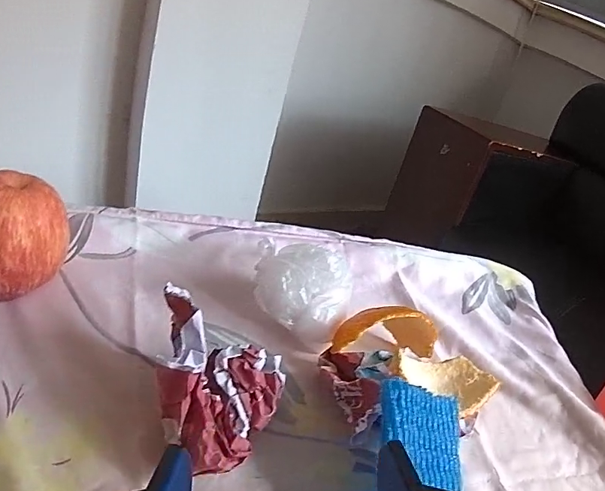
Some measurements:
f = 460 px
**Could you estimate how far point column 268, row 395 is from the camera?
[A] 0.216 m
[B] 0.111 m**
[A] 0.216 m

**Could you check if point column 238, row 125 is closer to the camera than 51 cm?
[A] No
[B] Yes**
[A] No

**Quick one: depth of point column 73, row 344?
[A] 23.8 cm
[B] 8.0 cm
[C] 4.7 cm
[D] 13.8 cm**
[A] 23.8 cm

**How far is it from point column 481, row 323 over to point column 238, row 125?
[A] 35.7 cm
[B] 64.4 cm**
[B] 64.4 cm

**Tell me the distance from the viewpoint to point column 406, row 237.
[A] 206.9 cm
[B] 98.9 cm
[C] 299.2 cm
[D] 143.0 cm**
[B] 98.9 cm

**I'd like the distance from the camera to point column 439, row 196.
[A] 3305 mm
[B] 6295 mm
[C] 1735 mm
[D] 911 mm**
[D] 911 mm

